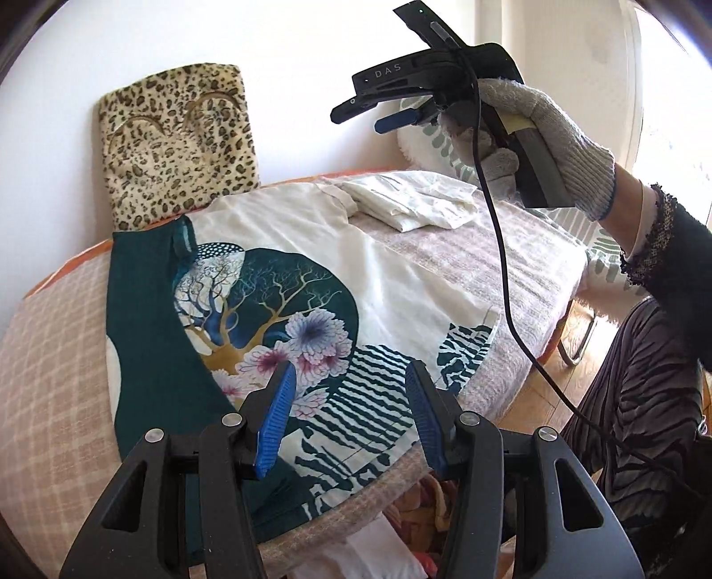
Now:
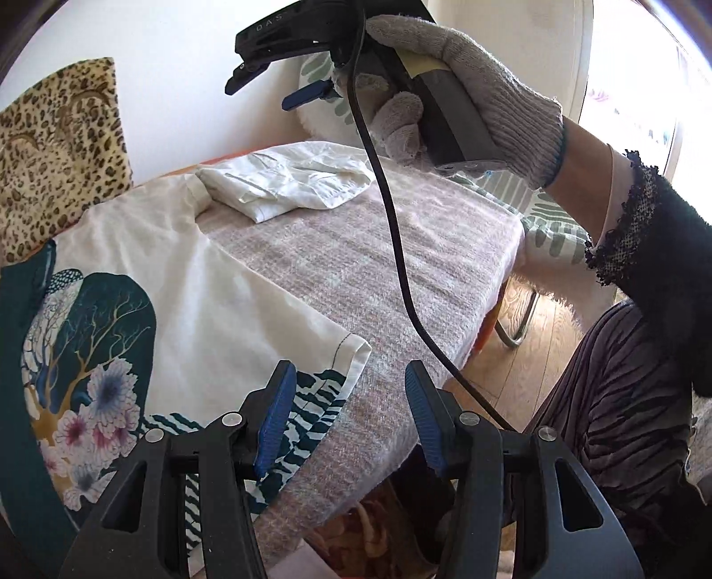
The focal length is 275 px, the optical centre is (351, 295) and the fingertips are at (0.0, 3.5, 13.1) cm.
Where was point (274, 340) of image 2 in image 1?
[442, 308]
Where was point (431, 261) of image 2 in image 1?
[525, 273]
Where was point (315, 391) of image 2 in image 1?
[473, 337]
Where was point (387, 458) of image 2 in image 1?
[512, 384]
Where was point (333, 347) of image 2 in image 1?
[484, 311]
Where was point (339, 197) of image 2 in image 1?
[457, 220]
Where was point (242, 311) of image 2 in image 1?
[416, 288]
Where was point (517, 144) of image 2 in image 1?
[582, 190]
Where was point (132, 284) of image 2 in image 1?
[309, 261]
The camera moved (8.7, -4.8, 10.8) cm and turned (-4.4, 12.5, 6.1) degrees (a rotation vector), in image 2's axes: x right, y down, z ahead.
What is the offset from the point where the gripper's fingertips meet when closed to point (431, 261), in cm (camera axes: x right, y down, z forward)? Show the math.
Same point in image 1: (525, 273)
Lens distortion: too large to triangulate
Depth ~ 28.3 cm
Right of the camera ~ 8.6 cm
Down from the camera ~ -3.7 cm
Offset = (right, down, depth) - fingertips = (8.6, -3.7, 28.3) - (0.0, 3.5, 13.1) = (8.6, -7.2, 15.2) cm
If I closed now, would that point be between the fingertips? no
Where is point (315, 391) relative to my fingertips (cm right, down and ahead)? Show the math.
Same point in image 1: (473, 337)
Lens distortion: too large to triangulate
Depth ~ 16.2 cm
Right of the camera ~ -2.2 cm
Down from the camera ~ 6.0 cm
Offset = (right, down, depth) - fingertips = (-2.2, 6.0, 16.2) - (0.0, 3.5, 13.1) = (-2.2, 2.5, 3.1) cm
If I closed now, would that point be between the fingertips? no
